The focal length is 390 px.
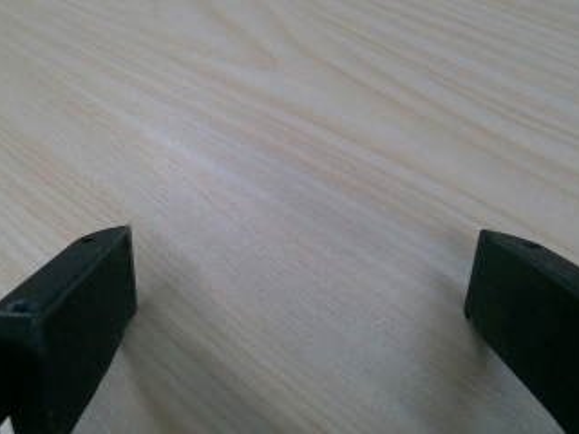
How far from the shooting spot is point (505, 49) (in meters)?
0.15

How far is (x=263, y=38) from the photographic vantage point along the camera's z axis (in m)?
0.15

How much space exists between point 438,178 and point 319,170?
0.04m

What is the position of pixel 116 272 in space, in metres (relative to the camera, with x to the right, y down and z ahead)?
(-0.034, 0.011, 0.075)

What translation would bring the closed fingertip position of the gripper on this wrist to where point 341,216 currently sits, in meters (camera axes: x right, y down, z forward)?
(0.014, -0.007, 0.003)

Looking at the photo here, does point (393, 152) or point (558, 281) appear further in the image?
point (393, 152)

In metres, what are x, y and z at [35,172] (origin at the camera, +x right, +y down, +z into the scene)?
(-0.079, -0.014, 0.116)

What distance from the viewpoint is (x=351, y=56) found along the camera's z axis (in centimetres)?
14.8

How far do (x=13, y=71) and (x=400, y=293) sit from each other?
0.15 metres

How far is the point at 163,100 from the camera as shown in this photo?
0.13 metres

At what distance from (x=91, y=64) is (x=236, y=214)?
0.08 metres

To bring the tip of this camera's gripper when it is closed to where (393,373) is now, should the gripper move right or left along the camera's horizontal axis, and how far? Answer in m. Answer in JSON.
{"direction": "right", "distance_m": 0.024}

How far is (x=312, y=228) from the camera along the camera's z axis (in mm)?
113

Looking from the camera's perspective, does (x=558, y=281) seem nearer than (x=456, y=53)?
Yes

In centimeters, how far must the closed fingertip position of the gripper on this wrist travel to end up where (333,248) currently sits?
1.2

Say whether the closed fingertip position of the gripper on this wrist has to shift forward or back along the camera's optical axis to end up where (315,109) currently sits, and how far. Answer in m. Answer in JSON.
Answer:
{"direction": "forward", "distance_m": 0.022}

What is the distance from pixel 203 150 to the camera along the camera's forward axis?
0.12m

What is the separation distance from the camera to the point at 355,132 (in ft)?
0.43

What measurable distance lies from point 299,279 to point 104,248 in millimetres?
52

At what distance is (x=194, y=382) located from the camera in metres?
0.09

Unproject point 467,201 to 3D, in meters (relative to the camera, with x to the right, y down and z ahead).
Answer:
(0.053, -0.005, 0.121)

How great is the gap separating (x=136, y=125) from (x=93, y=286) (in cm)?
7.7

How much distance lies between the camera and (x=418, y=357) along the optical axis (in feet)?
0.32

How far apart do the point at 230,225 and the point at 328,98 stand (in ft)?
0.19

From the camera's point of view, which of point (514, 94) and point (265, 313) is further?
point (514, 94)

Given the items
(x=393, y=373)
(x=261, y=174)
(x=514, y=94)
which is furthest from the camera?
(x=514, y=94)

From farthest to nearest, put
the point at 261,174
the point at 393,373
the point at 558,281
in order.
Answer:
the point at 261,174, the point at 393,373, the point at 558,281
